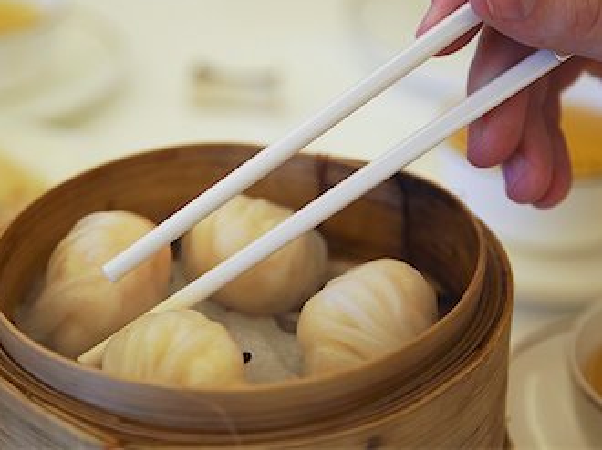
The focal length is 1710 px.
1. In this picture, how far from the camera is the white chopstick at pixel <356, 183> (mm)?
About 476 millimetres.
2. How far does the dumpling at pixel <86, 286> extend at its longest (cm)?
About 4.8 centimetres.
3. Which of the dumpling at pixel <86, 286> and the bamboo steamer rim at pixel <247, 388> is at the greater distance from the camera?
The dumpling.
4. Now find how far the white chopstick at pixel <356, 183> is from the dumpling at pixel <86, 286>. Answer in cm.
About 8.9 centimetres.
